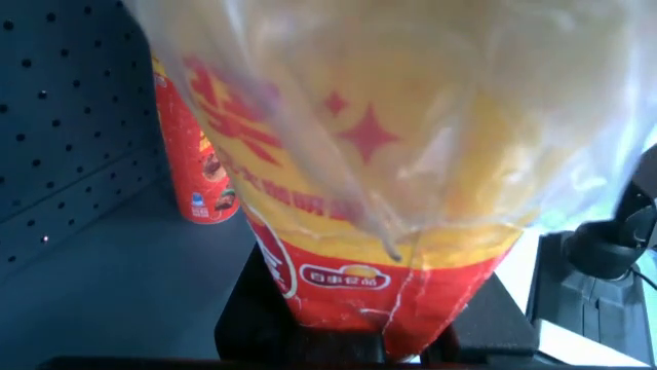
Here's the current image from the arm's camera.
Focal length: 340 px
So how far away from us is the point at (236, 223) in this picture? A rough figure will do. Roughly 36 centimetres.
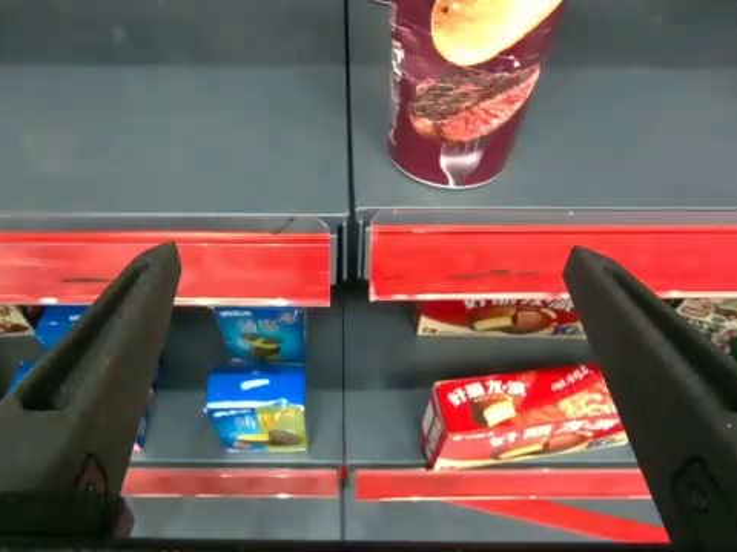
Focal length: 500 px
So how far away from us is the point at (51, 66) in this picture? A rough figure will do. Roughly 32 centimetres.
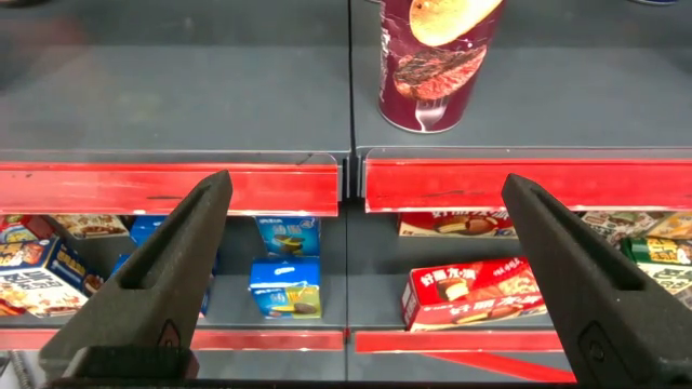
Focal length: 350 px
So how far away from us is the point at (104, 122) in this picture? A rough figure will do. Roughly 27 centimetres.
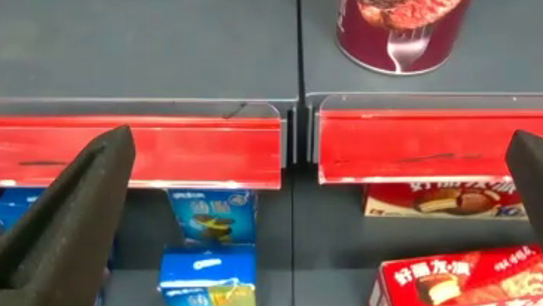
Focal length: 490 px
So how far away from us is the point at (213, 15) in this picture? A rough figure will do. Roughly 29 centimetres.
